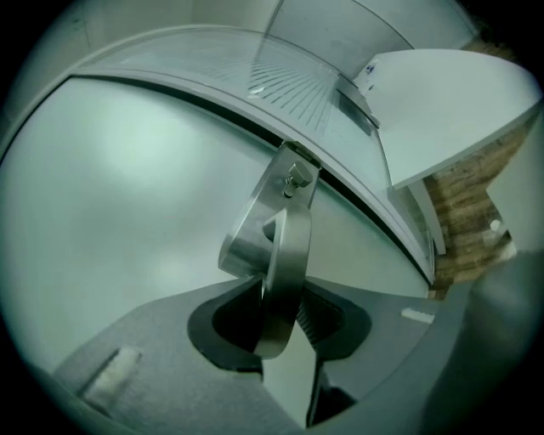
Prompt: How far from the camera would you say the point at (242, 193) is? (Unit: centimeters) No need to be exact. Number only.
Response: 14

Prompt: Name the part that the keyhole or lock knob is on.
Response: The metal plate of the handle

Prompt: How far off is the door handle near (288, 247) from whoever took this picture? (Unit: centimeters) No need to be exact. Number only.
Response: 9

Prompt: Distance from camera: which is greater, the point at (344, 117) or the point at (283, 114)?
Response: point at (344, 117)

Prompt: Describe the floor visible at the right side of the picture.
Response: The floor has a brown wood-look surface.

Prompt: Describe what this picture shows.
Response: A wide-angle wrist camera view shows a gripper at a metal lever handle mounted on a pale, smooth door or panel, with a white surface and a wood-look floor beyond.

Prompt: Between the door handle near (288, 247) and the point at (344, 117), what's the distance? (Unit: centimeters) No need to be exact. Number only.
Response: 51

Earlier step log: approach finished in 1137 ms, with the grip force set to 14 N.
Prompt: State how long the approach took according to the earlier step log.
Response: The approach took 1137 ms.

